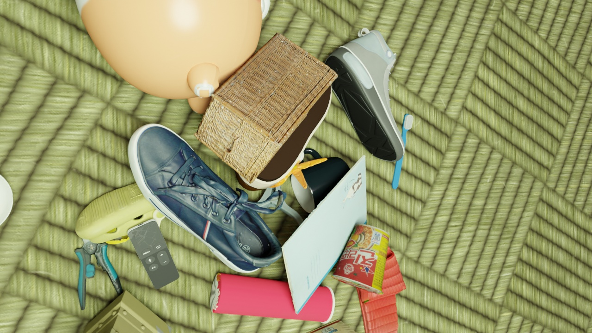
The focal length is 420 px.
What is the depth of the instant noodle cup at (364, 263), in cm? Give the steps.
Edges: (377, 227), (356, 287)
Physical size across the view ≈ 12.0 cm
Size in the image = √((377 − 356)² + (287 − 227)²) = 64 px
Distance = focal length × physical size / size in the image = 420 × 12.0 / 64 = 78.8 cm
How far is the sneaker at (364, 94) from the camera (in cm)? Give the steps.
Edges: (340, 46), (401, 158)
Physical size across the view ≈ 26.0 cm
Size in the image = √((401 − 340)² + (158 − 46)²) = 128 px
Distance = focal length × physical size / size in the image = 420 × 26.0 / 128 = 85.3 cm
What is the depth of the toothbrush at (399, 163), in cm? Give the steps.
Edges: (409, 114), (395, 189)
Physical size across the view ≈ 16.5 cm
Size in the image = √((409 − 395)² + (189 − 114)²) = 76 px
Distance = focal length × physical size / size in the image = 420 × 16.5 / 76 = 91.2 cm
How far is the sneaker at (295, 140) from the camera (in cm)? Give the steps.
Edges: (240, 184), (331, 98)
Physical size across the view ≈ 22.9 cm
Size in the image = √((331 − 240)² + (184 − 98)²) = 125 px
Distance = focal length × physical size / size in the image = 420 × 22.9 / 125 = 76.9 cm
